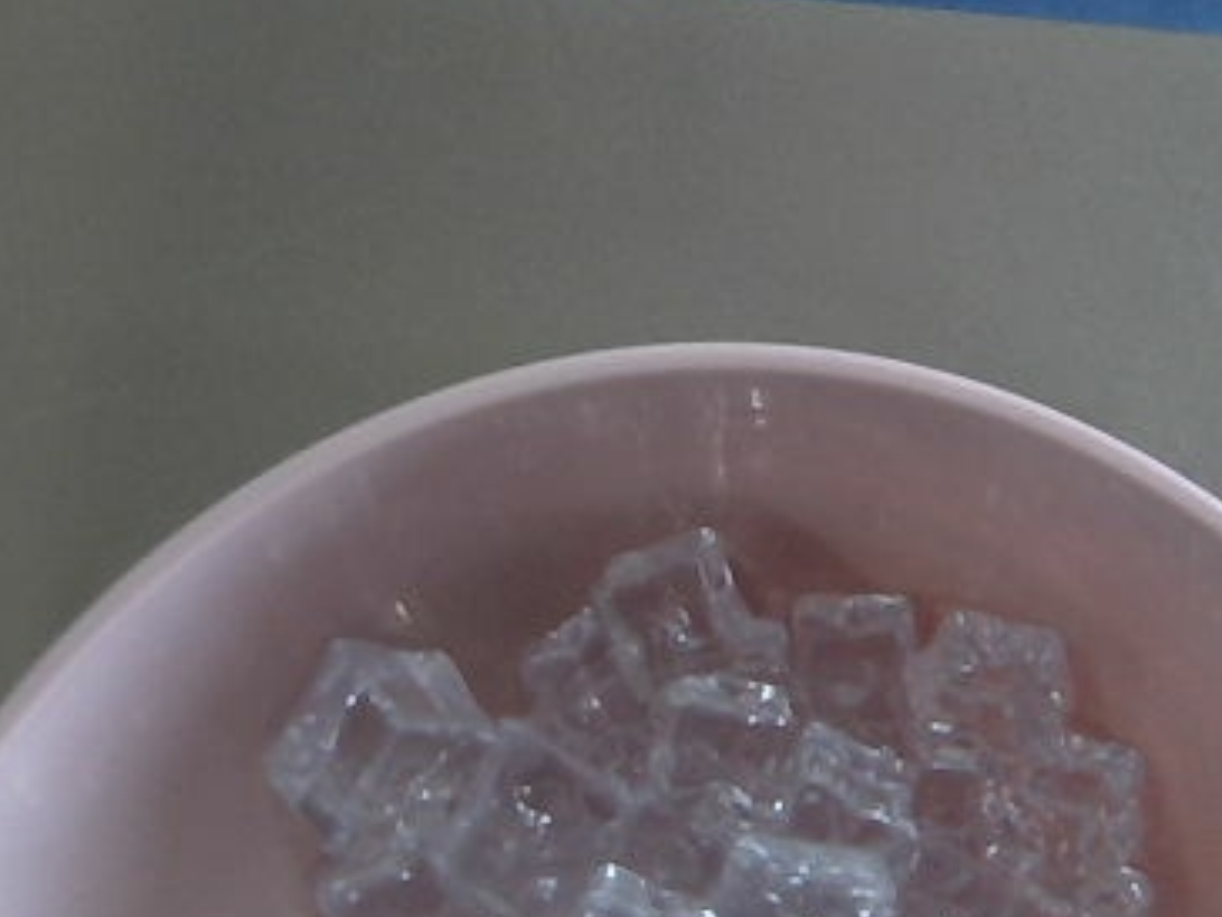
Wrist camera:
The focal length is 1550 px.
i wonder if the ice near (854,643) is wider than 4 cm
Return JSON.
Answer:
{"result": false}
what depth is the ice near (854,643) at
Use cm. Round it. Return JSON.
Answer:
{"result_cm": 24}
